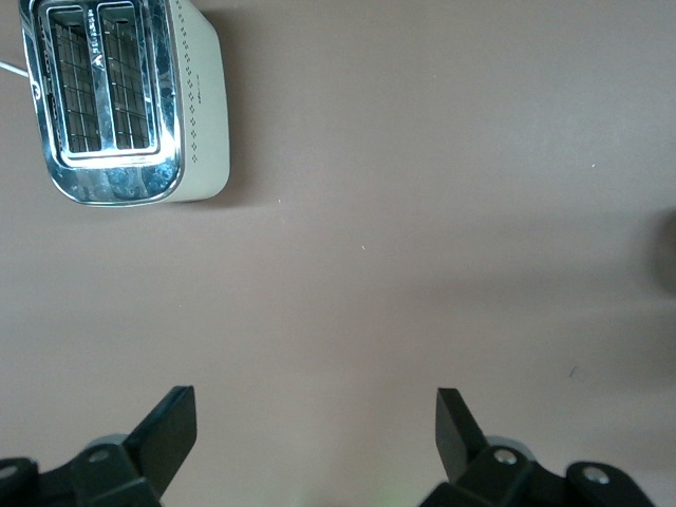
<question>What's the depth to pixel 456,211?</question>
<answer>23.0 in</answer>
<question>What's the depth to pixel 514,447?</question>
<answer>25.1 in</answer>
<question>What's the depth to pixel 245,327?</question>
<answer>24.7 in</answer>
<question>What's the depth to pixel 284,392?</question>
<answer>25.3 in</answer>
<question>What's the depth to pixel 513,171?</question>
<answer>22.5 in</answer>
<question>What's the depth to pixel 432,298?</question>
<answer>23.9 in</answer>
